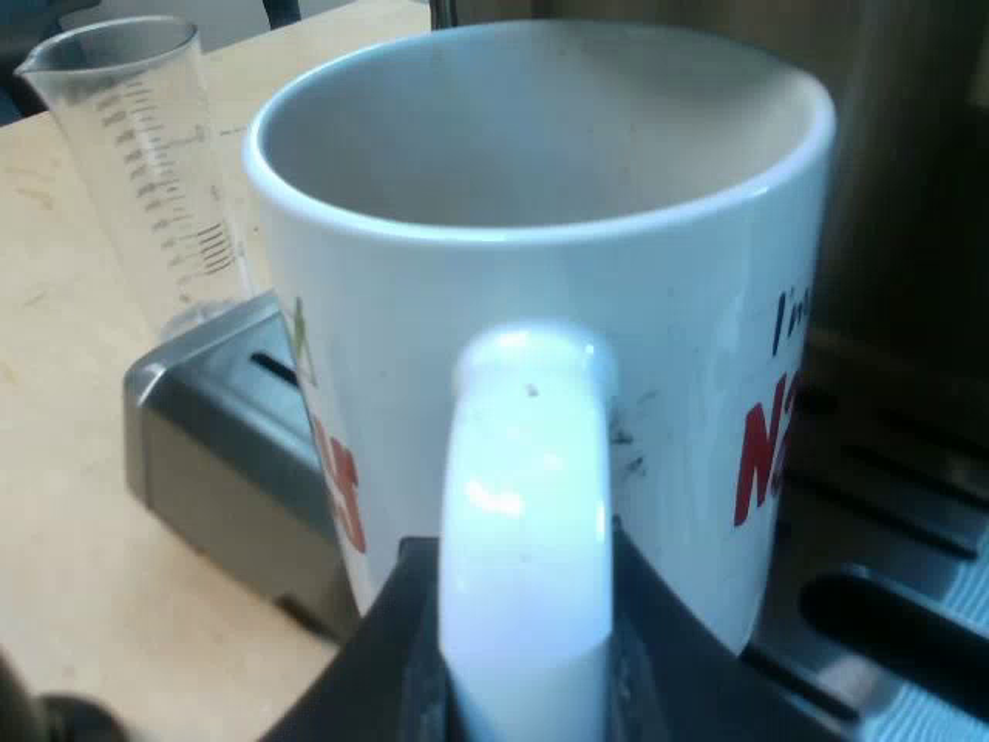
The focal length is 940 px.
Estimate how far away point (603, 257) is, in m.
0.115
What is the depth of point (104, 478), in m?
0.296
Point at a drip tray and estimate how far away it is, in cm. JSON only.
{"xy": [870, 637], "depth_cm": 17.6}
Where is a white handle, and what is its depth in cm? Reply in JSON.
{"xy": [527, 498], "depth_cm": 9.2}
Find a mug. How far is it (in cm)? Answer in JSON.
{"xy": [572, 207], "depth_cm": 18.6}
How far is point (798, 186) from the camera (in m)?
0.126
